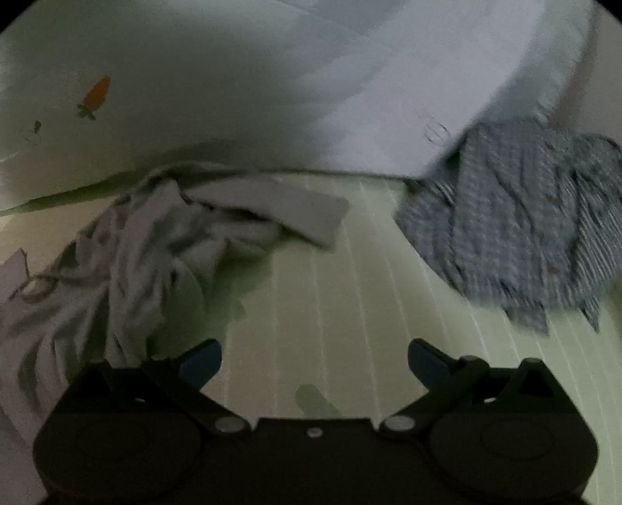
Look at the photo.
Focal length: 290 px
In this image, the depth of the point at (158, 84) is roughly 9.7in.
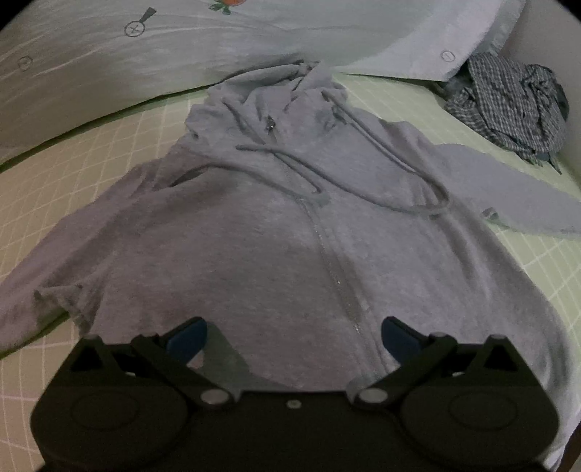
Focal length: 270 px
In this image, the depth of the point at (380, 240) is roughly 8.0in.
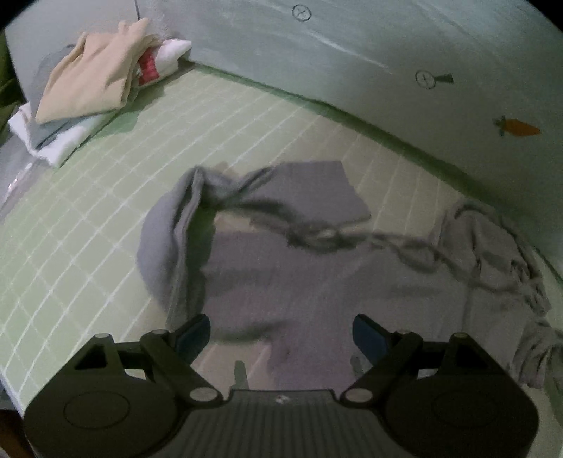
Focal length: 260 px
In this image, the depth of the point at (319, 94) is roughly 14.7in.
